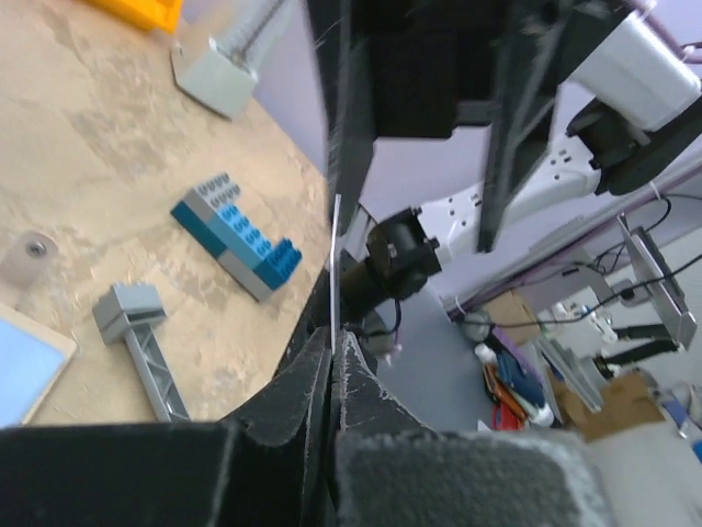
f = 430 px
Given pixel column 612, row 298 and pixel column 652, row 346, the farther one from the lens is pixel column 652, row 346.
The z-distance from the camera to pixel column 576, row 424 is 2749 mm.
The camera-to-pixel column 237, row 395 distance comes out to 361 mm.
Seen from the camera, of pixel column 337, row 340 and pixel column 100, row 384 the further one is pixel column 100, row 384.
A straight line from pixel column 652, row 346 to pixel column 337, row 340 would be 1590 mm long.
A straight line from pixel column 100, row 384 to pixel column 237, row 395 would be 111 mm long.
